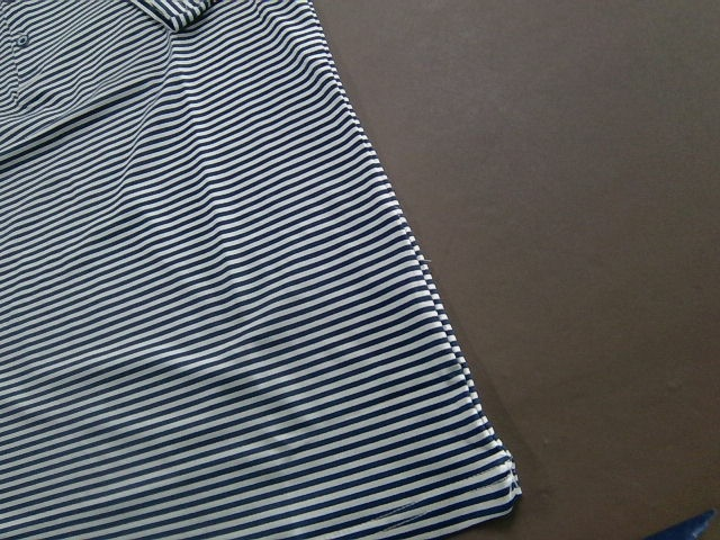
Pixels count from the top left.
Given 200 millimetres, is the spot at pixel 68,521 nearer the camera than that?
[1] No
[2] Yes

1

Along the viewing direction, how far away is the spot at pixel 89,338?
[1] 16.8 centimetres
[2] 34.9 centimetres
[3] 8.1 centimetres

2

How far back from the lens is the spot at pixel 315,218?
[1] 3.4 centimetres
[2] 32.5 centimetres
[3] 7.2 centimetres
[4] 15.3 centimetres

2

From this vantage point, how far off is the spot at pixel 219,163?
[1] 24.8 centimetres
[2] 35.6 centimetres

2

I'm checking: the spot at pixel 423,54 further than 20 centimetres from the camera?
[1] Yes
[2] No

1

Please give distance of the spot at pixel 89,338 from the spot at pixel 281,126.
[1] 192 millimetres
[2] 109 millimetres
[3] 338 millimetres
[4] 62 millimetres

1

